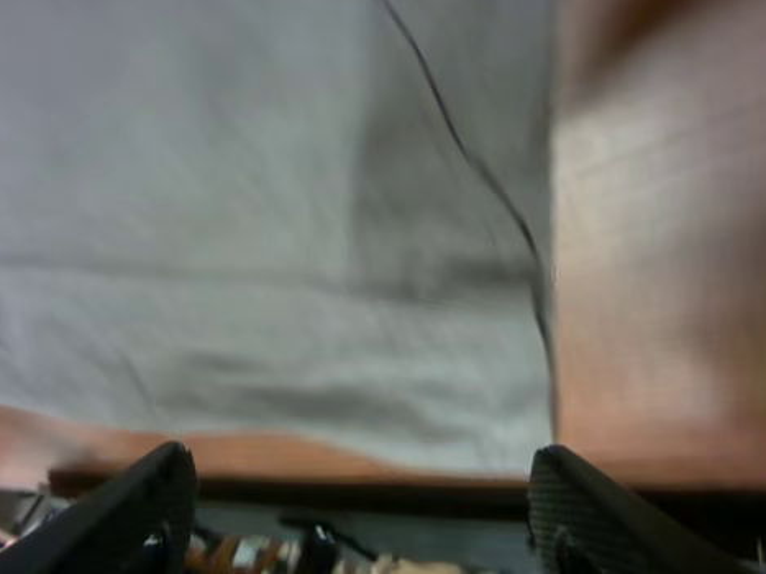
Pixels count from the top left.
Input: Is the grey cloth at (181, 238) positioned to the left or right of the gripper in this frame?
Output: left
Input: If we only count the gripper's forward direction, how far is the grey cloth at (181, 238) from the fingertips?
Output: 97 mm
